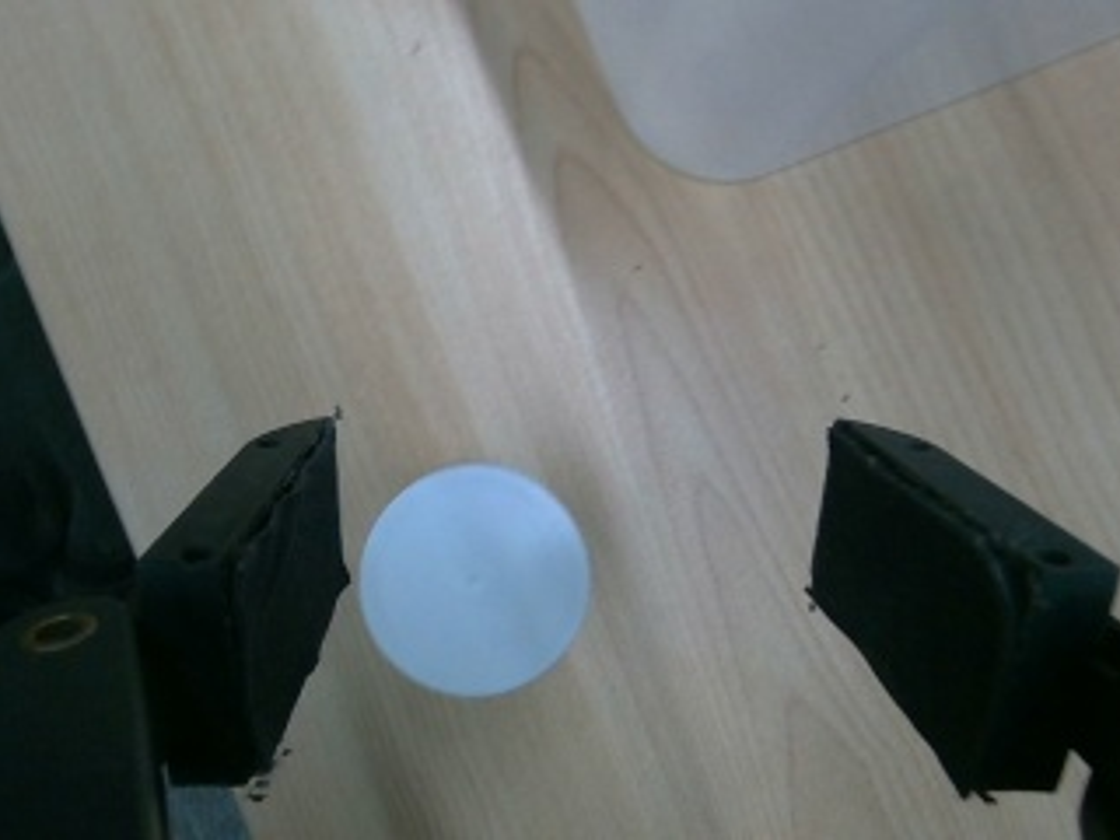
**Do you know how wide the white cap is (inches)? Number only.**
1.6

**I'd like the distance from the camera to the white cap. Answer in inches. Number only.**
5.2

